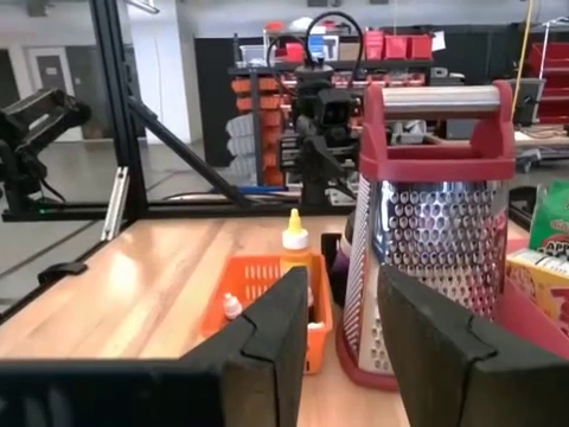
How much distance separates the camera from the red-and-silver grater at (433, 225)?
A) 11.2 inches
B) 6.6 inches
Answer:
A
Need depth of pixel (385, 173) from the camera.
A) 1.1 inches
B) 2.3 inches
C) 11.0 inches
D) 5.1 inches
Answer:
C
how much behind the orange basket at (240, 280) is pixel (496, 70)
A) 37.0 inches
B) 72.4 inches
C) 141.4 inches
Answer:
C
